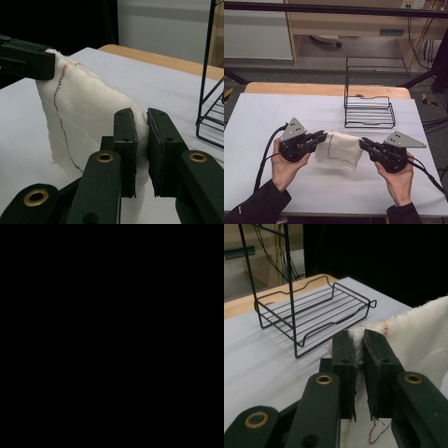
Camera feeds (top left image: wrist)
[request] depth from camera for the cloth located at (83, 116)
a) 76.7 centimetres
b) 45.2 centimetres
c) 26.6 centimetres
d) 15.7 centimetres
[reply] d
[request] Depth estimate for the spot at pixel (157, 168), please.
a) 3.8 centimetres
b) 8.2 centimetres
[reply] b
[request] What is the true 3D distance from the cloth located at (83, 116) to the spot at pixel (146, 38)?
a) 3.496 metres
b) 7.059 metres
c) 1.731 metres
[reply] c
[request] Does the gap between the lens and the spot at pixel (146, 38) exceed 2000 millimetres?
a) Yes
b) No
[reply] b
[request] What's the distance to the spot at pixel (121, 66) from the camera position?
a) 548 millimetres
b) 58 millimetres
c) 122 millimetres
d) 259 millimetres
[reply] a
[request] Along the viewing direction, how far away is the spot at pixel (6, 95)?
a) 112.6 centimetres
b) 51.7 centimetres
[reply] b
